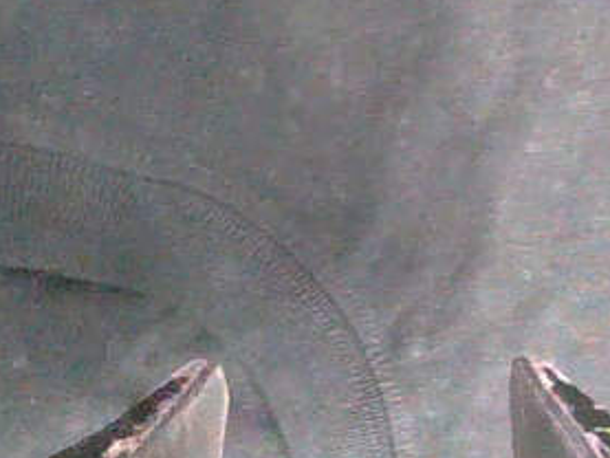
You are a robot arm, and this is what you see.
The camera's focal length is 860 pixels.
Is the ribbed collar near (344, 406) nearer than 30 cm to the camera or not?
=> Yes
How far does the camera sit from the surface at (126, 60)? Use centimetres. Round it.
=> 14 cm
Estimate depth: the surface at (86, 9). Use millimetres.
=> 138 mm
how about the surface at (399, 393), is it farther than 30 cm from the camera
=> No
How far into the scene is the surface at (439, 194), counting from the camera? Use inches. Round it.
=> 6 in
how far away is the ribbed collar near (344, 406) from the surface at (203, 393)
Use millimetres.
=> 51 mm
